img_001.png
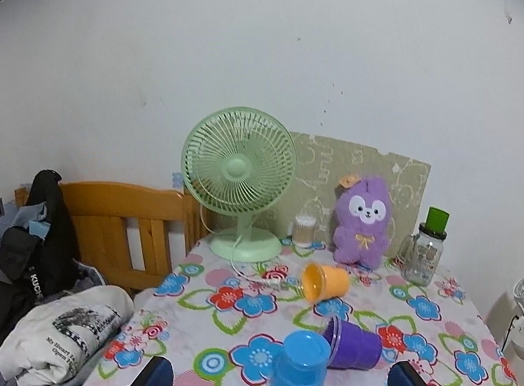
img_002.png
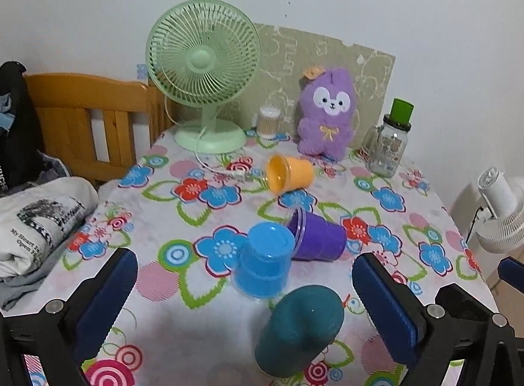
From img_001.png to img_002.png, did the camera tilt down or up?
down
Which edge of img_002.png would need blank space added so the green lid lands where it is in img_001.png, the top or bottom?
top
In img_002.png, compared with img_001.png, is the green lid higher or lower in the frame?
higher
